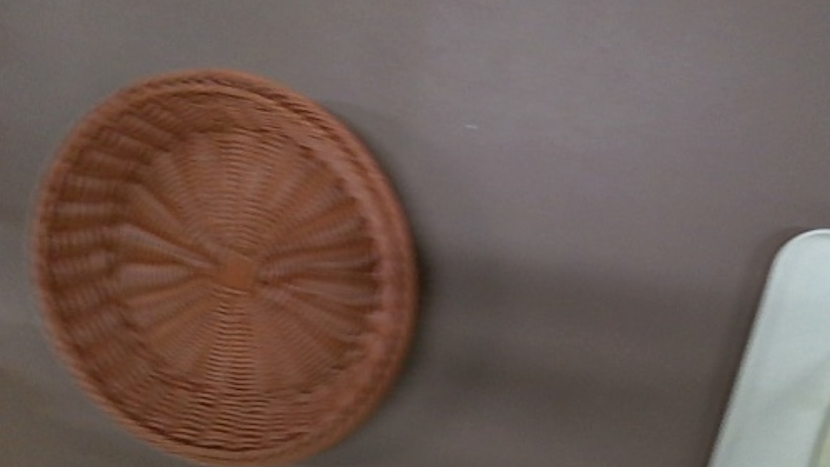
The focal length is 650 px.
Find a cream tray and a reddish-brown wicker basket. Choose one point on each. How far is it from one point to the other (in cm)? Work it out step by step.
Cream tray: pixel (787, 424), depth: about 50.4 cm
Reddish-brown wicker basket: pixel (220, 266), depth: about 50.8 cm
Offset across the image: about 46.2 cm
Depth offset = 50.8 - 50.4 = 0.4 cm
Total distance = sqrt(offset across the image^2 + depth offset^2) = sqrt(46.2^2 + 0.4^2) = 46.2 cm
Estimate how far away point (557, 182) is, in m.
0.487
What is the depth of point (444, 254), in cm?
50.4
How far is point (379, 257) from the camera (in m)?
0.452
